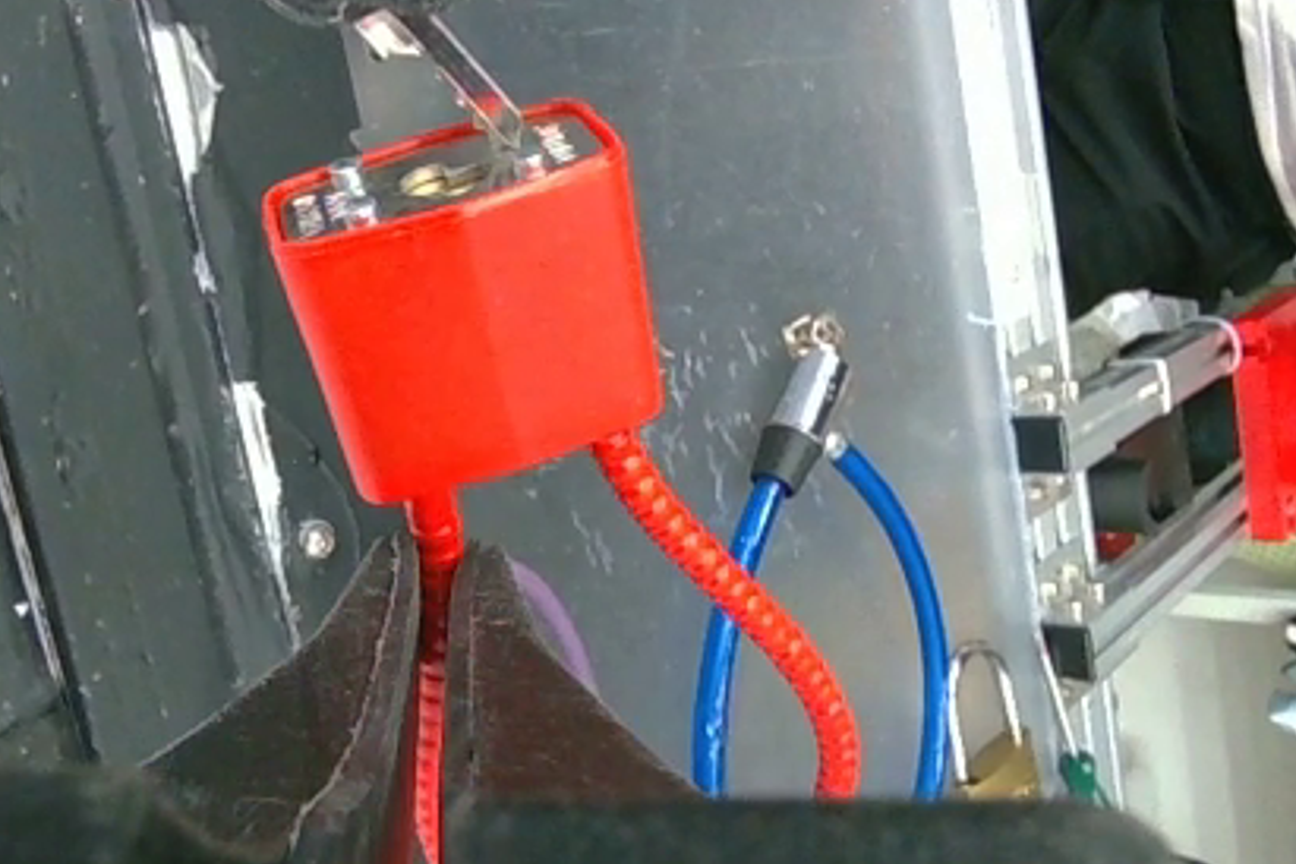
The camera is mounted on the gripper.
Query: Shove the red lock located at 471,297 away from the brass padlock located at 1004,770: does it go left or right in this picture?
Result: Left.
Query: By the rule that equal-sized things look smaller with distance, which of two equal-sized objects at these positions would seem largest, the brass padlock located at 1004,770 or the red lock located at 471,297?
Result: The red lock.
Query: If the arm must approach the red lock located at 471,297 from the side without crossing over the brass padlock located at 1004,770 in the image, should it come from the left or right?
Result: Left.
